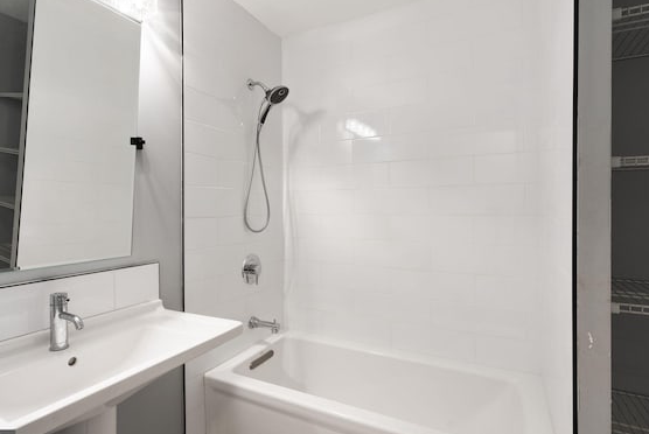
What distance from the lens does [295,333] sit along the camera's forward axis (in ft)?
7.78

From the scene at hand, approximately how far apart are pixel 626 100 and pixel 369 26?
1482mm

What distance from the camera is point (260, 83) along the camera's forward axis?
2.15m

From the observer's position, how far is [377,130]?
2155mm

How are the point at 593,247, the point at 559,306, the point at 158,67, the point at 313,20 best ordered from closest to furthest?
the point at 593,247 < the point at 559,306 < the point at 158,67 < the point at 313,20

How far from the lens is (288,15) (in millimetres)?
2160

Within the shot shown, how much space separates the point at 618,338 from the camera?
1161 millimetres

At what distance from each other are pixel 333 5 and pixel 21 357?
86.7 inches

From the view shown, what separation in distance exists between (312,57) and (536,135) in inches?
56.6

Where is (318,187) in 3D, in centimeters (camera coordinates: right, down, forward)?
(-5, -20, 234)

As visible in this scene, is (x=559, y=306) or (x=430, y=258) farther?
(x=430, y=258)

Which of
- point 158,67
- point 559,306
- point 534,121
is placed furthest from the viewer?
point 534,121

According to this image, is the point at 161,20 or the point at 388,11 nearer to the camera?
the point at 161,20

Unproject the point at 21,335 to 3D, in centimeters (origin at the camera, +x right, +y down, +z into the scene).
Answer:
(-95, 37, 106)

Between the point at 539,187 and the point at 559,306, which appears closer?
the point at 559,306

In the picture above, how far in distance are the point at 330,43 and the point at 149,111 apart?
132 cm

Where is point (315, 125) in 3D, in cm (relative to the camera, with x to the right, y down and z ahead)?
(-6, -62, 234)

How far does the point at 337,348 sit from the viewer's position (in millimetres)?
2205

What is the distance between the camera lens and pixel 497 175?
188 centimetres

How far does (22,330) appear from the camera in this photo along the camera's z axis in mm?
1062

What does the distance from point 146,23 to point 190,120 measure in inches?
17.6

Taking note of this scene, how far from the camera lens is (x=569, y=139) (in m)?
1.08

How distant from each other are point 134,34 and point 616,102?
1803 millimetres
